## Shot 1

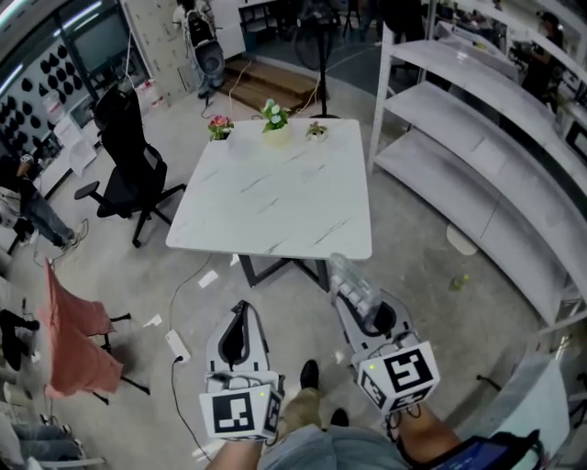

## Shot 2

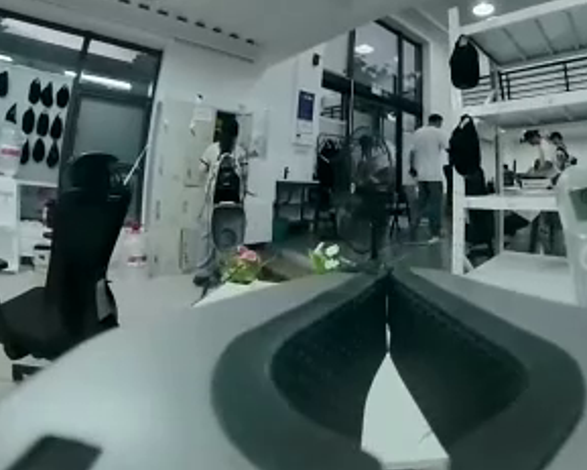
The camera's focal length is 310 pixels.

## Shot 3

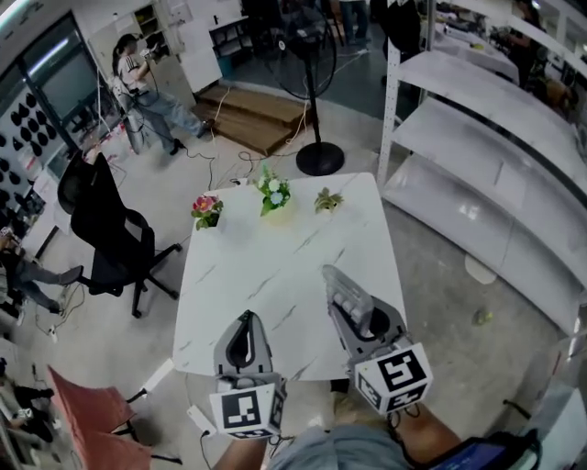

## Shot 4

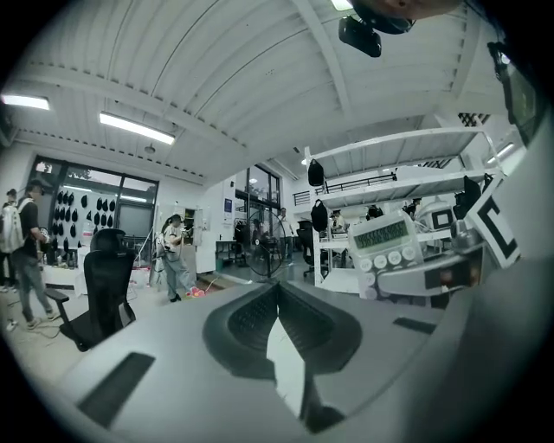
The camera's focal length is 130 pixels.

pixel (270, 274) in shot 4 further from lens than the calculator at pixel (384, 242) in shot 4 yes
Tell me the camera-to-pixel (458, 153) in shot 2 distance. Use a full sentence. Pixel (458, 153) in shot 2 lies at roughly 1.1 metres from the camera.
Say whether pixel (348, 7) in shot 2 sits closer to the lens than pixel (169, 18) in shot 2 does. yes
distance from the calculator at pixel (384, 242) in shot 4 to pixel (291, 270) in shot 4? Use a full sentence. Going straight from the calculator at pixel (384, 242) in shot 4 to pixel (291, 270) in shot 4 covers 3.1 metres.
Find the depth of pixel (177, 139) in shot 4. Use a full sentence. The range from the camera to pixel (177, 139) in shot 4 is 1.8 metres.
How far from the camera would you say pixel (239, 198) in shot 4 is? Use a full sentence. The camera sees pixel (239, 198) in shot 4 at a depth of 5.0 metres.
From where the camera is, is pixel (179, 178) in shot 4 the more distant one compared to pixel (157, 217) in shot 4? yes
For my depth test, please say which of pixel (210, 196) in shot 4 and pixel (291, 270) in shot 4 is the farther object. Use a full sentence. When pixel (210, 196) in shot 4 and pixel (291, 270) in shot 4 are compared by camera distance, the farther is pixel (210, 196) in shot 4.
